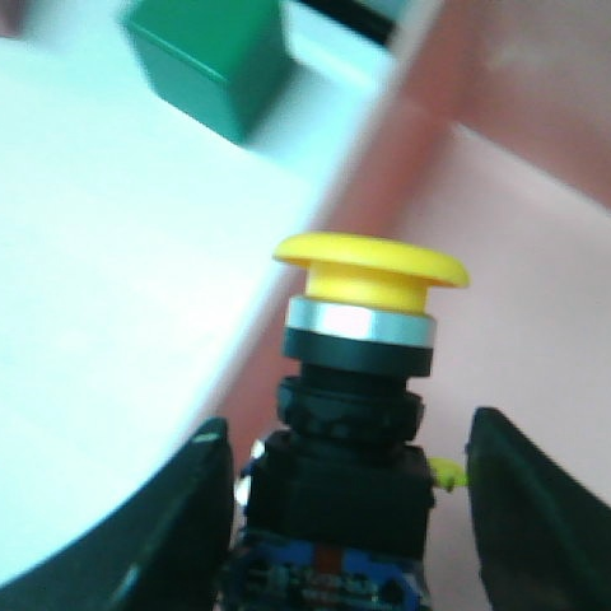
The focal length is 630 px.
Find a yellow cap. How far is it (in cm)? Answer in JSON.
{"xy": [360, 270], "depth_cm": 10.2}
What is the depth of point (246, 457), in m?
0.242
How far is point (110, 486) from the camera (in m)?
0.249
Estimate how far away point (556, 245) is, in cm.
29.0
